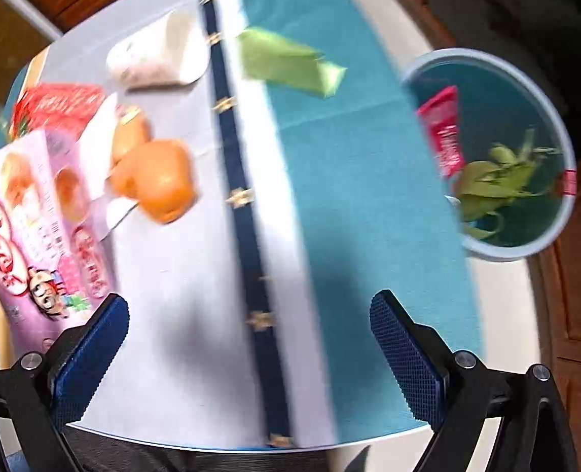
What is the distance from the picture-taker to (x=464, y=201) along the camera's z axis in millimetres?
383

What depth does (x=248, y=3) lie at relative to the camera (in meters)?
0.277

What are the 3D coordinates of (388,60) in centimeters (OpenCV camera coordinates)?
(9.0, -14.9, 23.3)

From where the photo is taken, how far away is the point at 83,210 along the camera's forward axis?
0.198 meters

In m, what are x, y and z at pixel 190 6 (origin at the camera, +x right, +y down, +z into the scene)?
(-0.115, -0.283, 0.296)

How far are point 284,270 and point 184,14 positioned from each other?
9.76 inches

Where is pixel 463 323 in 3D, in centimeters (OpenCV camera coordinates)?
(12.0, 6.1, 18.5)

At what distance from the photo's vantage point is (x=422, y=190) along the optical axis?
0.683 feet

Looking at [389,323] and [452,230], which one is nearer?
[389,323]

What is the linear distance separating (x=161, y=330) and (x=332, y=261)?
140 mm

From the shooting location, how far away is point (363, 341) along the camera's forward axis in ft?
0.643

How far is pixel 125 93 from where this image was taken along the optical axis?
0.924 feet

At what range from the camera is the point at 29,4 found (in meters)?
0.612

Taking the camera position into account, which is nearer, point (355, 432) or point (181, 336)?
point (355, 432)

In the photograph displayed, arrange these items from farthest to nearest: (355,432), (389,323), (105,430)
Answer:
(105,430) > (355,432) > (389,323)

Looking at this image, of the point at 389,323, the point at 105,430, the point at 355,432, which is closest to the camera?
the point at 389,323

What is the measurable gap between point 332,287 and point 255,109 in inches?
6.12

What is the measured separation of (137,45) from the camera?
0.707ft

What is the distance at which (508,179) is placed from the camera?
0.308 m

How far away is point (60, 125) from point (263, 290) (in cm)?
22.7

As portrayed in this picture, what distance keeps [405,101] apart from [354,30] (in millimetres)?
92

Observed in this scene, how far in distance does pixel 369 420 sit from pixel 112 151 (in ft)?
0.934

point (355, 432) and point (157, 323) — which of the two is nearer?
point (355, 432)
